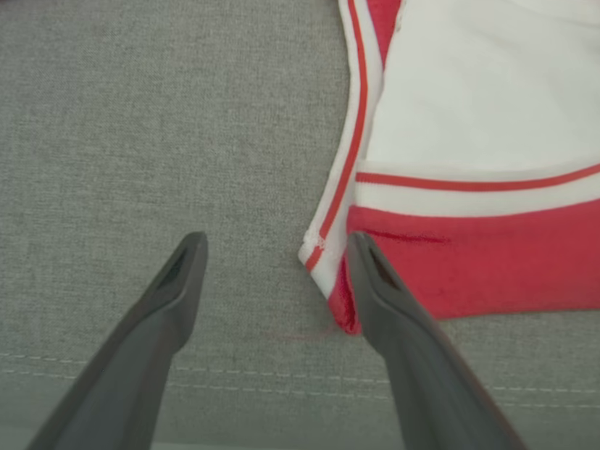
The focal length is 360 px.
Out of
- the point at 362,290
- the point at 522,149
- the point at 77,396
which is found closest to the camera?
the point at 77,396

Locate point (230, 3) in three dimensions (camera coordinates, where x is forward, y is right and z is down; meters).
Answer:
(0.170, -0.034, -0.109)

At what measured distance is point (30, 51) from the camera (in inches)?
5.98

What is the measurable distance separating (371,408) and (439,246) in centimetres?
6.7

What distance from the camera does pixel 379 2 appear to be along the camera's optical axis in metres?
0.17

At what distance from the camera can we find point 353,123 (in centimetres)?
15.2

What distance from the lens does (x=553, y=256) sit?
0.14 metres

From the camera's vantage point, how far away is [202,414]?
133mm

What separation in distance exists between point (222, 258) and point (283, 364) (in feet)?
0.15

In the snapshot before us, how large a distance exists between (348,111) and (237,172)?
0.178 ft

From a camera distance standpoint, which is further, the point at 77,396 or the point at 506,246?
the point at 506,246

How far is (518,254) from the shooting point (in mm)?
140

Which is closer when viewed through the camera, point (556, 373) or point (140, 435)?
point (140, 435)

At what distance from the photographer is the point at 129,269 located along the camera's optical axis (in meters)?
0.13

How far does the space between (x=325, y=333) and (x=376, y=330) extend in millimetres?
58

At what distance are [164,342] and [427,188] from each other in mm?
105

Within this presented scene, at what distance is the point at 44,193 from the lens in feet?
0.44

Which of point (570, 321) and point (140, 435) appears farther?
point (570, 321)

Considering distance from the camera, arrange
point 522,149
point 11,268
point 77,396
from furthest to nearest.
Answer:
point 522,149 > point 11,268 > point 77,396

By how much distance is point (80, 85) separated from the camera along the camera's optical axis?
14.8 cm

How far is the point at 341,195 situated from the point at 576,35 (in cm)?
13.5

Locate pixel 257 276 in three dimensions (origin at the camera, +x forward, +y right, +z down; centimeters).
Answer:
(13.8, -1.7, 2.0)

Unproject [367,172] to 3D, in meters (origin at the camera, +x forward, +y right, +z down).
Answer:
(0.133, 0.025, -0.019)
